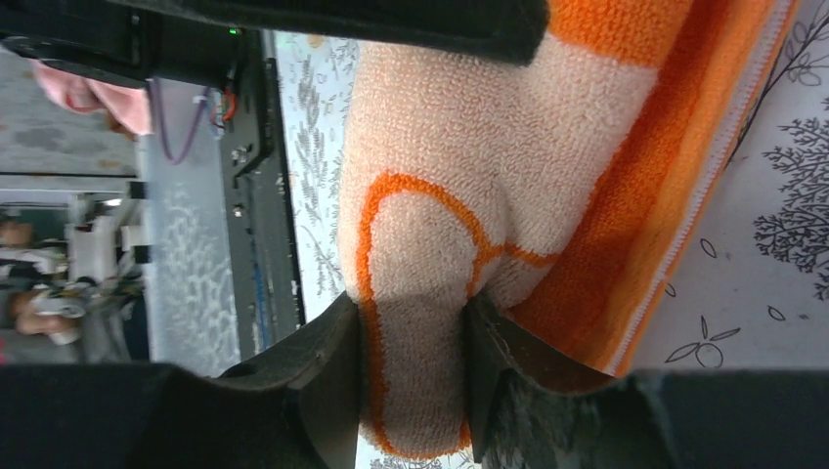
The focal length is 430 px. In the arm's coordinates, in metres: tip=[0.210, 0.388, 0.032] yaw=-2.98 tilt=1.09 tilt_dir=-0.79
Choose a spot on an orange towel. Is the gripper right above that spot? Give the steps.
Orange towel: at (525, 190)
Spot straight below the gripper: (477, 278)
Gap right in the image ≈ 0.054 m
Gap up in the image ≈ 0.033 m
Image right, in the arm's axes = (cos(yaw), sin(yaw)) = (cos(-2.98), sin(-2.98)) = (-0.987, -0.161)
Image up, in the arm's axes = (-sin(yaw), cos(yaw)) = (0.161, -0.987)
Move = gap right · image right + gap up · image up = 0.054 · (-0.987, -0.161) + 0.033 · (0.161, -0.987) = (-0.048, -0.041) m
New position = tip + move = (0.210, 0.388) + (-0.048, -0.041) = (0.162, 0.347) m
Distance to move = √((-0.048)² + (-0.041)²) = 0.063 m
Lined up (within 0.02 m)? 0.063 ≥ 0.02, so no
